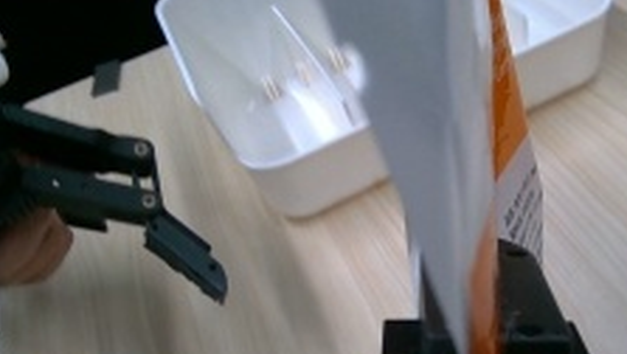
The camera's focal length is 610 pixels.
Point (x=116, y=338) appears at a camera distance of 13.0 in.
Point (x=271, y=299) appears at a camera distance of 12.4 in.
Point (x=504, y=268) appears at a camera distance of 3.6 in.
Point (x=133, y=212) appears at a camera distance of 9.9 in.
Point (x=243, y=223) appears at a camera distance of 14.3 in.
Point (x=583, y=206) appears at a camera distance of 11.5 in.
